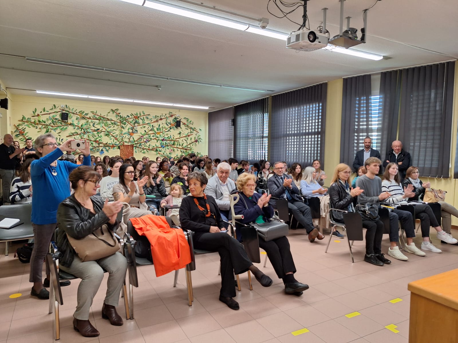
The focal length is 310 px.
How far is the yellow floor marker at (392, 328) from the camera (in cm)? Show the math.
Edges: (386, 325), (398, 332)
True size across the view: about 11.4 cm
Apparent size = sqrt((398 - 386)^2 + (332 - 325)^2) = 14 px
Depth = focal length * true size / apparent size = 310 * 11.4 / 14 = 252.4 cm
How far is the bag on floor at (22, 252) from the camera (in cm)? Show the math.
Edges: (25, 243), (25, 263)
True size across the view: about 25.0 cm
Apparent size = 263 - 243 = 20 px
Depth = focal length * true size / apparent size = 310 * 25.0 / 20 = 387.5 cm
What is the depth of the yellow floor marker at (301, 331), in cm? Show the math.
Edges: (292, 334), (308, 329)
True size across the view: about 13.1 cm
Apparent size = sqrt((308 - 292)^2 + (334 - 329)^2) = 17 px
Depth = focal length * true size / apparent size = 310 * 13.1 / 17 = 238.9 cm
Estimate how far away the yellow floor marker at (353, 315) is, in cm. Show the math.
Edges: (346, 317), (359, 312)
True size across the view: about 12.3 cm
Apparent size = sqrt((359 - 346)^2 + (317 - 312)^2) = 14 px
Depth = focal length * true size / apparent size = 310 * 12.3 / 14 = 272.4 cm
